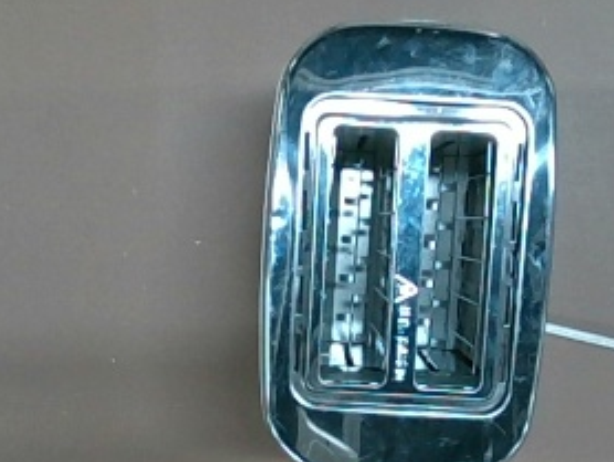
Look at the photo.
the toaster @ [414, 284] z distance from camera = 46.5 cm
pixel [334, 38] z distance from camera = 46.2 cm
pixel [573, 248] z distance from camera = 63.7 cm
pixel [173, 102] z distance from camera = 64.1 cm
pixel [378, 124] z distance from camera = 45.8 cm
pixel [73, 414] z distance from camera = 64.4 cm
